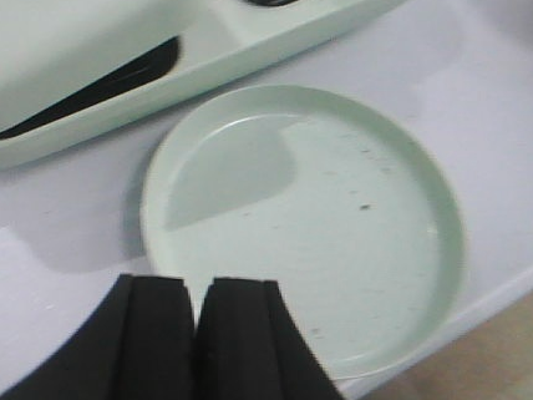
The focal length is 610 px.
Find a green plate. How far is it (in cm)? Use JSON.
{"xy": [290, 185], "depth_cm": 38.1}
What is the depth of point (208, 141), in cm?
39.0
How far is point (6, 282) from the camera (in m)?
0.35
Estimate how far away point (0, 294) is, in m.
0.35
